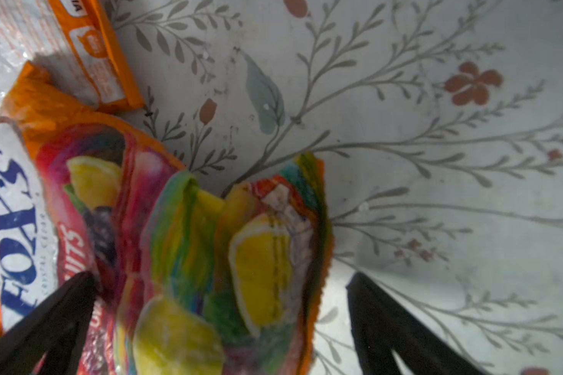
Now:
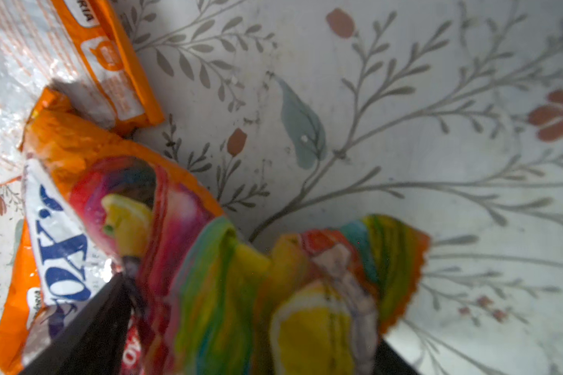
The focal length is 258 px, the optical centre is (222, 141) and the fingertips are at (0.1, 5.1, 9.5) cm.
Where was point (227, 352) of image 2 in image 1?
[193, 272]
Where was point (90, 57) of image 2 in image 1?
[77, 44]
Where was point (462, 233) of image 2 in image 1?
[395, 186]
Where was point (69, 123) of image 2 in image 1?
[46, 91]
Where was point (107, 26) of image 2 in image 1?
[93, 16]
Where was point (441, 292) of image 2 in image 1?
[380, 238]
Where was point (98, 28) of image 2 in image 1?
[85, 18]
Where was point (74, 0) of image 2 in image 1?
out of view
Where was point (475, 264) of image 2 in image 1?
[406, 213]
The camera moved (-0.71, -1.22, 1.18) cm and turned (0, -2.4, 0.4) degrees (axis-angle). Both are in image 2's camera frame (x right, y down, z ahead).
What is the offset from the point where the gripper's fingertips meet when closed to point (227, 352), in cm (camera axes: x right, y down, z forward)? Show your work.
Match in image 1: (193, 272)
Lens distortion: small
Without the rotation = (193, 272) rotated by (0, 2.4, -0.4) degrees = (205, 272)
Parallax in y = 272 − 352 = -80 px
Pixels from centre = 272 − 141 = 131 px
Depth = (focal length × move down − pixels from centre × move ahead) / parallax = (258 × (-1.22) − 131 × 1.18) / (-80) = (-314.76 − 154.58) / (-80) = -469.34 / (-80) = 5.9 cm
Right of the camera ≈ 0.1 cm
Down from the camera ≈ 4.5 cm
From the fingertips = (right, down, depth) − fingertips = (0.1, 4.5, 5.9) − (0.1, 5.1, 9.5) = (0.0, -0.6, -3.6) cm
Between the fingers? no
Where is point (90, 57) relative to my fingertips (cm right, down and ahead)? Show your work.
Match in image 1: (77, 44)
Lens distortion: small, but non-square pixels can throw off triangulation
Depth ≈ 8.9 cm
Right of the camera ≈ -4.6 cm
Down from the camera ≈ -2.7 cm
From the fingertips = (right, down, depth) − fingertips = (-4.6, -2.7, 8.9) − (0.1, 5.1, 9.5) = (-4.7, -7.8, -0.6) cm
Between the fingers? no
